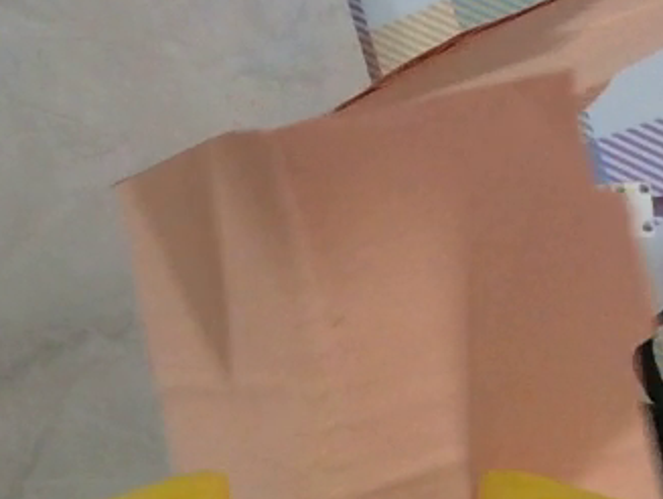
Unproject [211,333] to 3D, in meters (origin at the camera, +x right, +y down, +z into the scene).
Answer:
(-0.019, 0.013, 0.129)

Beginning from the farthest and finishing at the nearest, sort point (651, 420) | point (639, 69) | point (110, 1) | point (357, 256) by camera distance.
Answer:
point (639, 69) → point (110, 1) → point (651, 420) → point (357, 256)

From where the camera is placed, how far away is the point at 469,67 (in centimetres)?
12.5

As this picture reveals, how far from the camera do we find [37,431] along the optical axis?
0.984ft

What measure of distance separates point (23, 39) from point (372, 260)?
0.280 metres

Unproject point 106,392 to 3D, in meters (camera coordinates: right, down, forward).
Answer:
(-0.093, 0.059, 0.335)

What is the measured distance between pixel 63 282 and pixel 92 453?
6.9 centimetres

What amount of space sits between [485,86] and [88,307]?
255mm

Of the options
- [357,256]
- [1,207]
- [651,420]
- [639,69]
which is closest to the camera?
[357,256]

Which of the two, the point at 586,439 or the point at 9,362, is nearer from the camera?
the point at 586,439

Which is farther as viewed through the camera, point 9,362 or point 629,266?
point 9,362

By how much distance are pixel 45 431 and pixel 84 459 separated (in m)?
0.022

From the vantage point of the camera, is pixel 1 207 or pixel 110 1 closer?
pixel 1 207

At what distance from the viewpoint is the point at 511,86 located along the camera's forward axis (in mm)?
125

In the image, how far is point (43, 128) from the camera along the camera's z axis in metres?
0.344

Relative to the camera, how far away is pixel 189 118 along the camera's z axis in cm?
44.3

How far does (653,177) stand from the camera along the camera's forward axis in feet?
2.248

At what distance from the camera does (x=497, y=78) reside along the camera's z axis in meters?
0.125

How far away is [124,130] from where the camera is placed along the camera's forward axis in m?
0.391

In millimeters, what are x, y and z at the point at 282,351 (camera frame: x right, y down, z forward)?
(-8, 16, 127)

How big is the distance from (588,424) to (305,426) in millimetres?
46

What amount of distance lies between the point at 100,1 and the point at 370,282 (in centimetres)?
33.2

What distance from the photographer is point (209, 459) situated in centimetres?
13.1
